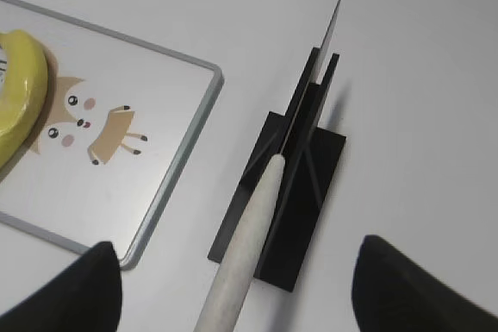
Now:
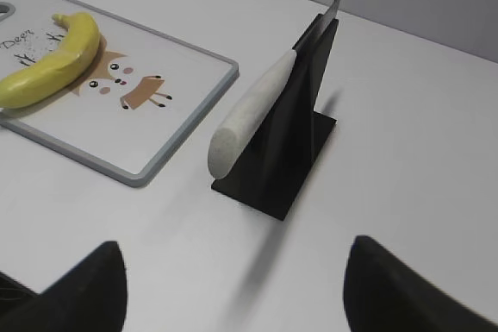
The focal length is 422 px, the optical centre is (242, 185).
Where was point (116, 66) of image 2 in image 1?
[75, 100]
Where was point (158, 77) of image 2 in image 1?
[127, 107]
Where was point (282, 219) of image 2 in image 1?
[291, 290]
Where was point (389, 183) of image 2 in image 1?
[410, 221]
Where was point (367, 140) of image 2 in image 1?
[384, 161]
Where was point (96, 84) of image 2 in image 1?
[55, 132]
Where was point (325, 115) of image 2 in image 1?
[332, 131]
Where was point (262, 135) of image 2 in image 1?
hidden
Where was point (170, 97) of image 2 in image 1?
[145, 138]
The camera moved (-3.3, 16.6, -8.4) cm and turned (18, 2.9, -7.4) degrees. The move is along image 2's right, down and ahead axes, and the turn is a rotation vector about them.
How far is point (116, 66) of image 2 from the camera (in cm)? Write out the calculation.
Same point in image 1: (75, 100)
Lens distortion: small
Without the rotation = (75, 100) rotated by (-18, -2.9, 7.4) degrees = (57, 211)
Parallax in y = 211 - 66 = 145 px
Pixels from centre = 211 - 185 = 26 px
Depth = (focal length · move down - pixels from centre · move ahead) / parallax = (422 · 16.6 - 26 · (-8.4)) / 145 = (7005.2 - (-218.4)) / 145 = 7223.6 / 145 = 49.8 cm
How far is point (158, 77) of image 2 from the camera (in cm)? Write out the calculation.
Same point in image 1: (127, 107)
Lens distortion: small
Without the rotation = (127, 107) rotated by (-18, -2.9, 7.4) degrees = (108, 225)
Parallax in y = 225 - 77 = 148 px
Pixels from centre = 225 - 185 = 40 px
Depth = (focal length · move down - pixels from centre · move ahead) / parallax = (422 · 16.6 - 40 · (-8.4)) / 148 = (7005.2 - (-336)) / 148 = 7341.2 / 148 = 49.6 cm
